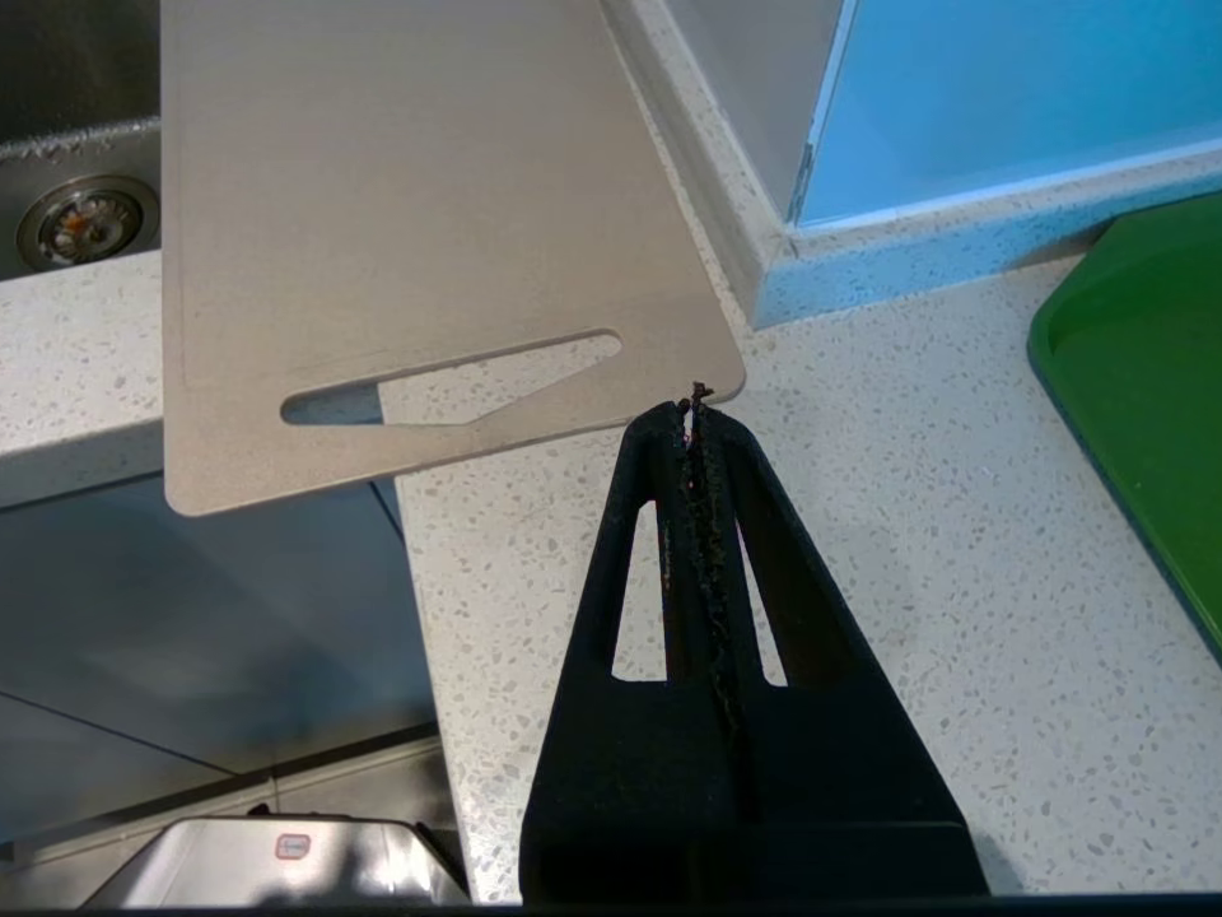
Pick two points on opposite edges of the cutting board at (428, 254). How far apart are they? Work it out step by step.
Actual span ≈ 27.4 cm
Edge pixels: (164, 257), (695, 252)
Span in pixels = √((695 − 164)² + (257 − 252)²) = 531 px
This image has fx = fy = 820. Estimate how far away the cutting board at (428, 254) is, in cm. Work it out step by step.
Depth = focal length × actual span / span in pixels = 820 × 27.4 / 531 = 42.3 cm
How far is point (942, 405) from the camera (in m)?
0.377
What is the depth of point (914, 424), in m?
0.373
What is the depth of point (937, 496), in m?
0.358
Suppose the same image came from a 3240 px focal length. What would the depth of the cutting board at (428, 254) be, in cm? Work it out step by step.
Depth = focal length × actual span / span in pixels = 3240 × 27.4 / 531 = 167.2 cm
